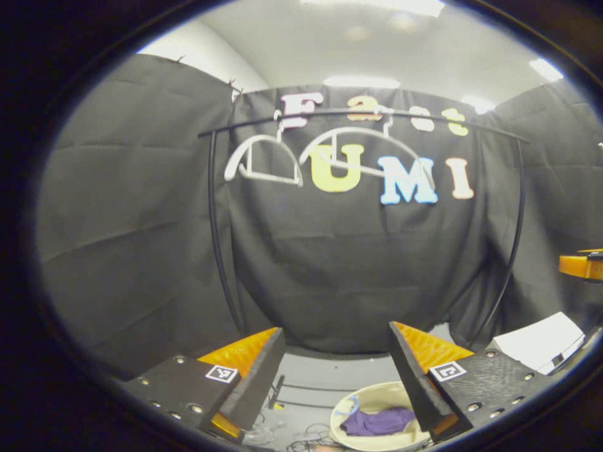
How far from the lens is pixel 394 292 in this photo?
38.68 inches

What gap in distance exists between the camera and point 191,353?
2.269ft

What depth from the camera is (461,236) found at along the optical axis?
95.3 centimetres

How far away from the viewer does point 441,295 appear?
1.006 m

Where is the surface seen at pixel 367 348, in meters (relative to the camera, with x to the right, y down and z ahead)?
(0.374, 0.862, 0.976)

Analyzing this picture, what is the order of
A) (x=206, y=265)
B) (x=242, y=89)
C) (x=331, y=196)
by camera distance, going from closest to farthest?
(x=206, y=265)
(x=331, y=196)
(x=242, y=89)

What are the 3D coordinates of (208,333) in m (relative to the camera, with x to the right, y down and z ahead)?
(-0.509, 0.617, 0.817)

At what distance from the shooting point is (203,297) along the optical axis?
2.880ft

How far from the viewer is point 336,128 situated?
1.094 meters

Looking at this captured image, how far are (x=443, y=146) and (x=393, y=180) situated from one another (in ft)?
1.587

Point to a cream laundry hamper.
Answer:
(367, 392)

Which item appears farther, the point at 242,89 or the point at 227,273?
the point at 242,89

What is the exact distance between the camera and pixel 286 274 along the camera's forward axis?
3.523 ft

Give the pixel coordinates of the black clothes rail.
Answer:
(338, 110)

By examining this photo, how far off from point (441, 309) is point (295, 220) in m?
1.210

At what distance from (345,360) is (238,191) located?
129.3 centimetres

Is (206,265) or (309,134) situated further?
(309,134)

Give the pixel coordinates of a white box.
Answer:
[539,344]

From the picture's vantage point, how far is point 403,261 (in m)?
0.992

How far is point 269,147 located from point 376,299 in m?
1.194
